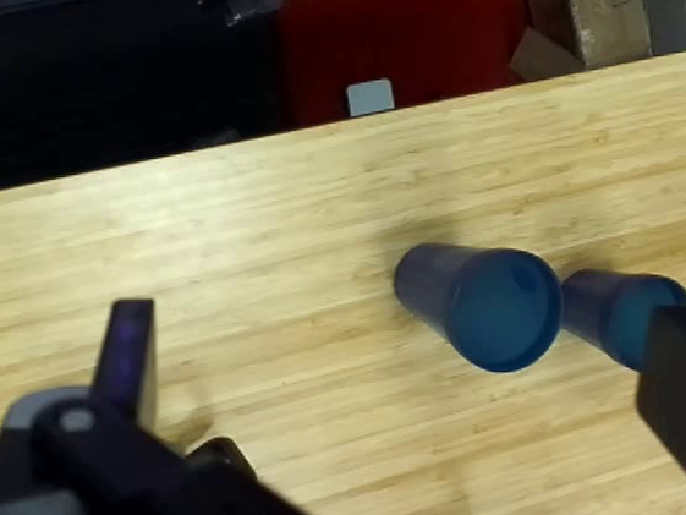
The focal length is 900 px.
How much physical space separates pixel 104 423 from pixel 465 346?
530mm

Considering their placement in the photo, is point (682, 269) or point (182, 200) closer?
point (182, 200)

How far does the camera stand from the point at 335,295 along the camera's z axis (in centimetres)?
70.4

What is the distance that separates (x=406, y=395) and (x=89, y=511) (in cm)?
64.7

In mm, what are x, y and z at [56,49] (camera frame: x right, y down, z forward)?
(-454, -331, 1375)

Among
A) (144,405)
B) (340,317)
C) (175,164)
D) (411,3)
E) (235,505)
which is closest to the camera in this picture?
(235,505)

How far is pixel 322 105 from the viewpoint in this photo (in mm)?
1551

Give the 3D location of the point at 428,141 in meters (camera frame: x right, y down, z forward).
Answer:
(0.066, -0.091, 0.712)

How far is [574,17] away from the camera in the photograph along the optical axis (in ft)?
5.014

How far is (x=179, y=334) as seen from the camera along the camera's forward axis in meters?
0.664

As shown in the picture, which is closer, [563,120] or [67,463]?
[67,463]

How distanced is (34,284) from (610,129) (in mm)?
480

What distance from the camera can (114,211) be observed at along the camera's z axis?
0.631 meters

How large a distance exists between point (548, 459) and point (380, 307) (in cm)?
21.1

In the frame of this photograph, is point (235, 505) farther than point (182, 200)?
No

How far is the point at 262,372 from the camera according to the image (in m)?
0.692

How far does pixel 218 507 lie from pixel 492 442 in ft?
2.327

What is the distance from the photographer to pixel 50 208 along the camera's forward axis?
24.20 inches

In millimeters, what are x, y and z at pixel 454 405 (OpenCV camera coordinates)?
(89, 121, 758)

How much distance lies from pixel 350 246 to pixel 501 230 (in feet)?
0.432

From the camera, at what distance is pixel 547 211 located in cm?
76.1

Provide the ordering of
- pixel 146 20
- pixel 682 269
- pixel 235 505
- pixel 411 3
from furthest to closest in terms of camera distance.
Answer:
pixel 411 3 → pixel 146 20 → pixel 682 269 → pixel 235 505

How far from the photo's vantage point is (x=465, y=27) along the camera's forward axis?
1.616 metres
